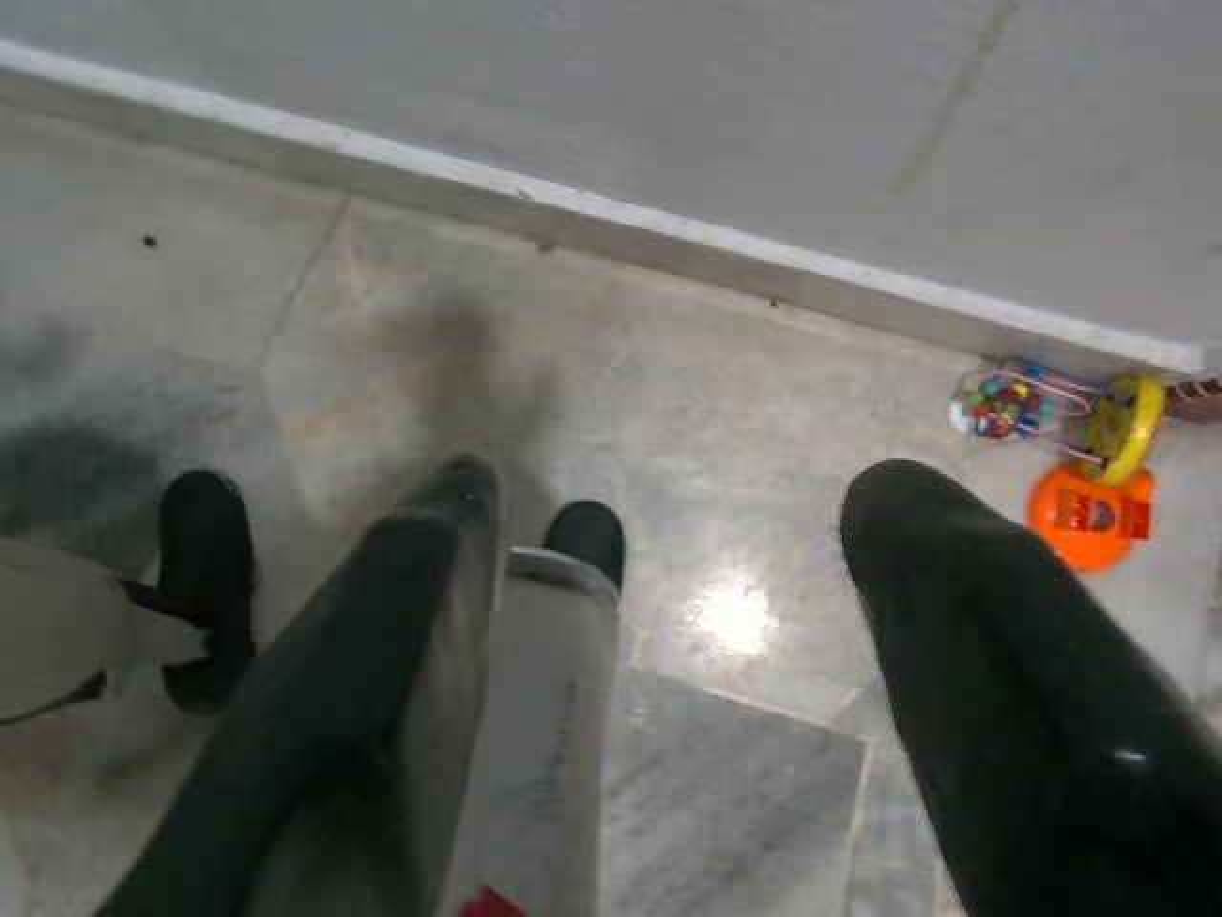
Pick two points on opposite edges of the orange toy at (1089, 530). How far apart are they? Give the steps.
Physical size ~ 7.4 cm
Edges: (1087, 572), (1093, 482)
Size in the image = sqrt((1093 - 1087)**2 + (572 - 482)**2) = 90 px
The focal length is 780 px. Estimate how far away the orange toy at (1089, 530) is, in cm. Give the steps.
Depth = focal length * physical size / size in the image = 780 * 7.4 / 90 = 64.1 cm
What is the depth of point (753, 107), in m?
0.41
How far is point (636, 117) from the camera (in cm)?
45.3
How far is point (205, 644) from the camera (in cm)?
61.0
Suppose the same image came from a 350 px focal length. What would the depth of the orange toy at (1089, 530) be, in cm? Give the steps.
Depth = focal length * physical size / size in the image = 350 * 7.4 / 90 = 28.8 cm
